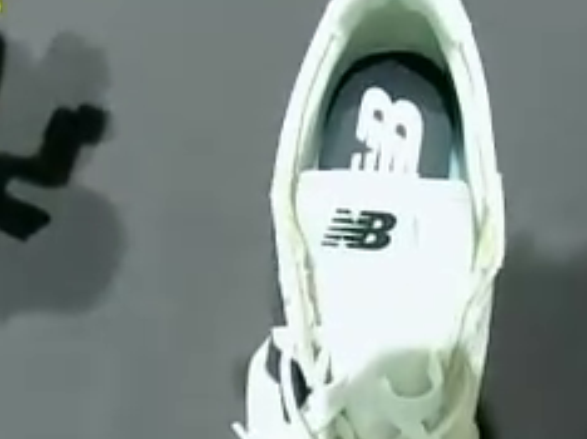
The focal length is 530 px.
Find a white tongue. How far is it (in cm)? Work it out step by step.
Location: (387, 234)
Endpoints: (385, 174), (385, 377)
Span in pixels = 377 - 174 = 203 px
Actual span ≈ 6.8 cm
Distance from the camera = focal length * actual span / span in pixels = 530 * 6.8 / 203 = 17.8 cm
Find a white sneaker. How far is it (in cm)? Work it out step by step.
Location: (387, 184)
Endpoints: (279, 288), (486, 309)
Span in pixels = sqrt((486 - 279)^2 + (309 - 288)^2) = 208 px
Actual span ≈ 7.0 cm
Distance from the camera = focal length * actual span / span in pixels = 530 * 7.0 / 208 = 17.8 cm
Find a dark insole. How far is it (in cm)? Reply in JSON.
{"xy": [392, 121], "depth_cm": 22.7}
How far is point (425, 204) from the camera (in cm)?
17.6
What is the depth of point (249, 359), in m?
0.269
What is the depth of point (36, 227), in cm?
27.9
